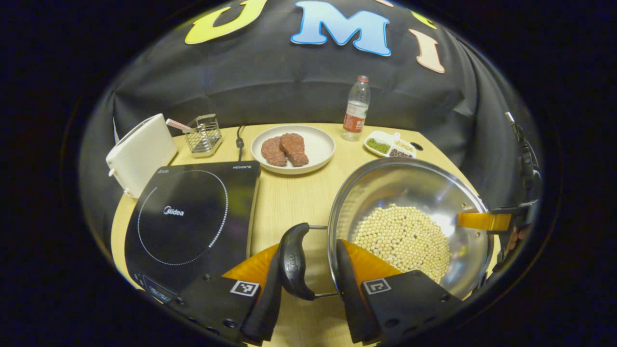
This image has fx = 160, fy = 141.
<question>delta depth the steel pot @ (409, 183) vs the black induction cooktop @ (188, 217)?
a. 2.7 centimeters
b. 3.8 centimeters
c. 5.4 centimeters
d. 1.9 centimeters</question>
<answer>c</answer>
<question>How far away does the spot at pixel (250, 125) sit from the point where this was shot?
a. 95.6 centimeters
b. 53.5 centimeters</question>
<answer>b</answer>
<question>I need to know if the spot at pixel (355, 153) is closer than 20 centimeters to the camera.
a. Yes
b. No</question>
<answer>b</answer>
